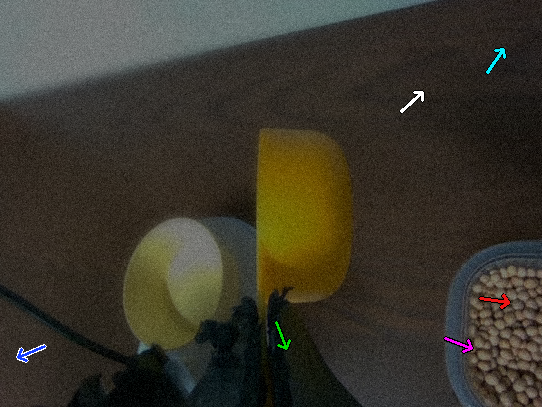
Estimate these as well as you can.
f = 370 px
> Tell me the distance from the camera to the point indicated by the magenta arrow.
Around 23.6cm
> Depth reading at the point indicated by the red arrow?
Around 24.2cm
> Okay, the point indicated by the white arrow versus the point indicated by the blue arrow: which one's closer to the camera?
The point indicated by the white arrow
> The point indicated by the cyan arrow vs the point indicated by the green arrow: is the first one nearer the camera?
No
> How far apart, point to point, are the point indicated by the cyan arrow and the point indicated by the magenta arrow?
Around 27.8cm
